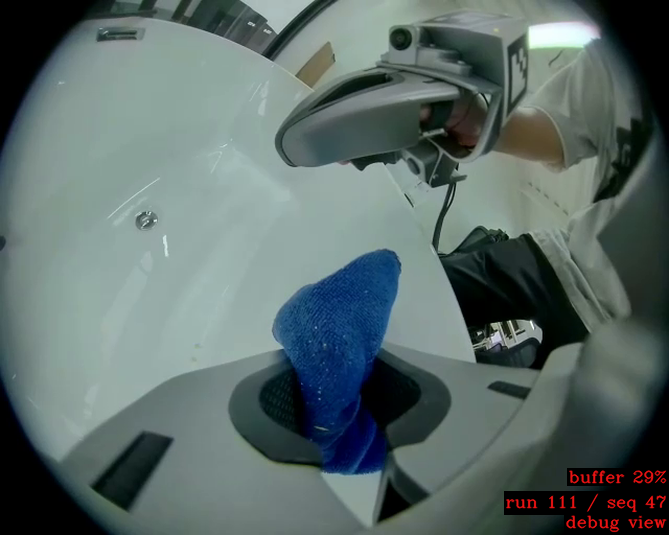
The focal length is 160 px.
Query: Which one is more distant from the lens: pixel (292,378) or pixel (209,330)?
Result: pixel (209,330)
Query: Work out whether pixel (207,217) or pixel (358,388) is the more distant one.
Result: pixel (207,217)
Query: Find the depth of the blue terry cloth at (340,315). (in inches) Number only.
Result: 2.9
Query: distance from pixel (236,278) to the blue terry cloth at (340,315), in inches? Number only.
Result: 17.8
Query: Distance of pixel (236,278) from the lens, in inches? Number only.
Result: 16.5
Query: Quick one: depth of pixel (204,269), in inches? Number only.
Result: 15.3
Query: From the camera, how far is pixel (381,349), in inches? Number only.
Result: 3.4
